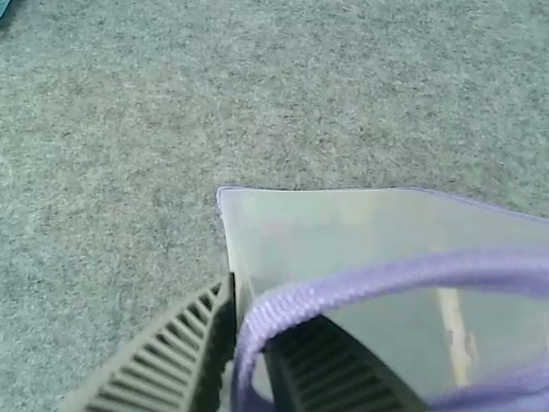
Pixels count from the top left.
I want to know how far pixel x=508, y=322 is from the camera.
9.9 in

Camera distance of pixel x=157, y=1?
14.7 in

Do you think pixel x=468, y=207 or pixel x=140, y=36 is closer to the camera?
pixel x=468, y=207

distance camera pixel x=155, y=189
12.1 in

